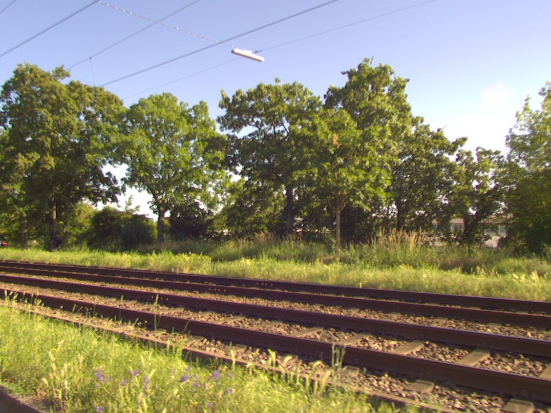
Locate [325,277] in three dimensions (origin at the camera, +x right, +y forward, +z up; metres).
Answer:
(1.16, 11.61, -1.63)

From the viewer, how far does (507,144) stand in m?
21.9

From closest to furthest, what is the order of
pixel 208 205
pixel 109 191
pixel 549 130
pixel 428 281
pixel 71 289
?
pixel 428 281 < pixel 71 289 < pixel 549 130 < pixel 109 191 < pixel 208 205

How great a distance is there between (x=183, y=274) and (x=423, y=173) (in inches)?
673

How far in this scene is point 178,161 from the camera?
32.9 metres

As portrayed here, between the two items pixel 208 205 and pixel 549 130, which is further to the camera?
pixel 208 205

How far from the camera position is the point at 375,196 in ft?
64.4

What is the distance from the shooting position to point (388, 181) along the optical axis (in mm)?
19641

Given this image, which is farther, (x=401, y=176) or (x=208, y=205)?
(x=208, y=205)

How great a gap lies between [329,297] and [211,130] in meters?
29.1

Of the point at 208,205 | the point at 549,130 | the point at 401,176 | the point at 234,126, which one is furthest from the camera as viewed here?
the point at 208,205

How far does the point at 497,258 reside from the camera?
55.0ft

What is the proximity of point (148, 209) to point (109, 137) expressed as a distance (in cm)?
655

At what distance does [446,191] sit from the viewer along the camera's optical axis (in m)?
25.4

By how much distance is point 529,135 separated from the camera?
74.2 feet

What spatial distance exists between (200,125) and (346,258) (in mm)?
20985

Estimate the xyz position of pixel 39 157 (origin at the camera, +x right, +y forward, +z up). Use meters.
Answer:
(-16.19, 32.63, 3.22)

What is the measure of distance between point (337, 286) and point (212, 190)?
31.4m

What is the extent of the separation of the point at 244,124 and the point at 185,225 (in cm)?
968

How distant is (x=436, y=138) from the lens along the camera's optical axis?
25.6m

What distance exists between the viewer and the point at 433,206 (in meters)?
26.1

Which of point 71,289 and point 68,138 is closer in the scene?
point 71,289

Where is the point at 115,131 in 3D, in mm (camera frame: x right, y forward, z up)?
(-10798, 32444, 4885)
